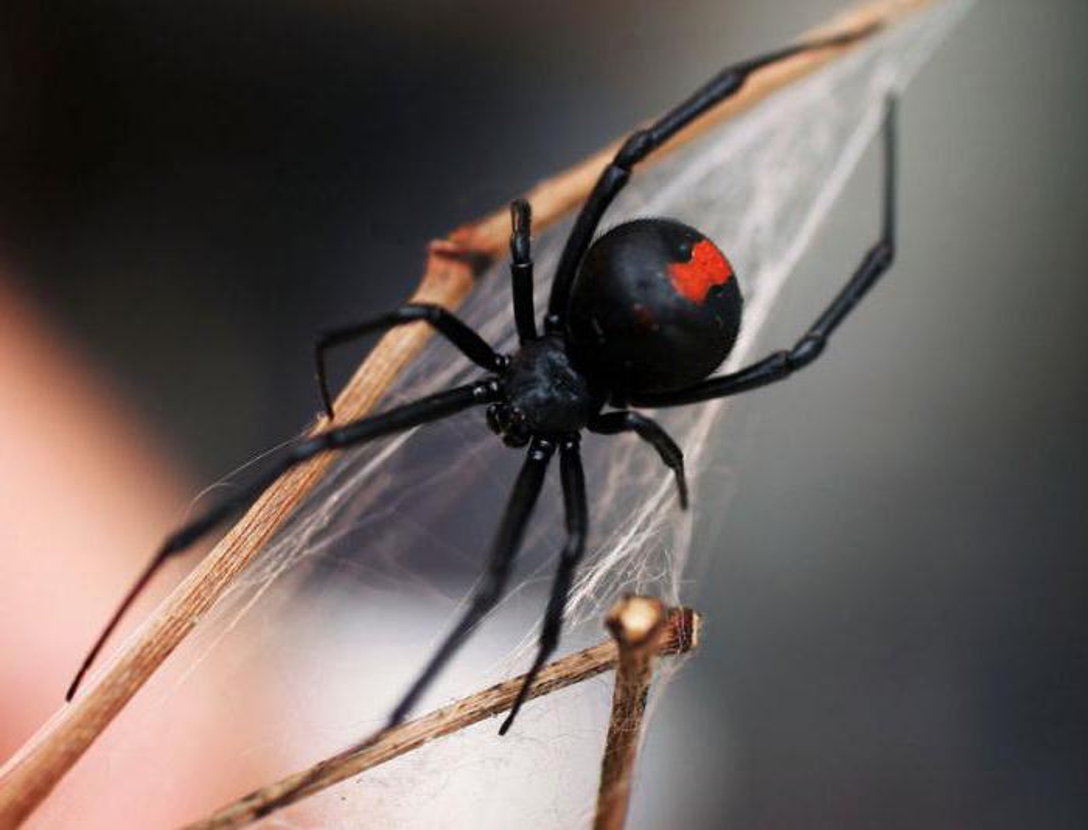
viewer distance to the black widow spider at x=583, y=364: 7.7 centimeters
the black widow spider at x=583, y=364 maximum length: 4.1 centimeters
